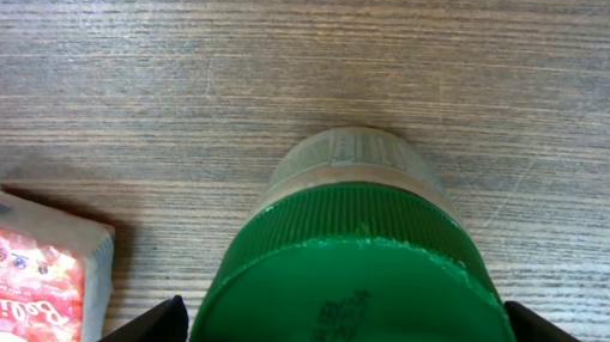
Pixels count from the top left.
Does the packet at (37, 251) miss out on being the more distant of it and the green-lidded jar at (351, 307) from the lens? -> No.
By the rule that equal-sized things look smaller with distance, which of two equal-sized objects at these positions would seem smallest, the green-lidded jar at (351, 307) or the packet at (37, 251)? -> The packet.
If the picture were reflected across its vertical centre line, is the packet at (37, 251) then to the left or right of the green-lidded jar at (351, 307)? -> Right.
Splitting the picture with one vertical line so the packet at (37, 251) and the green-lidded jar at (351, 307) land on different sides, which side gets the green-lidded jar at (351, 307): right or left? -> Right.
